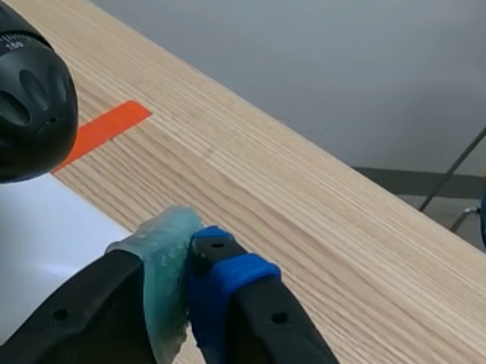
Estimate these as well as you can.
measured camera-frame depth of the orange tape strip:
38 cm
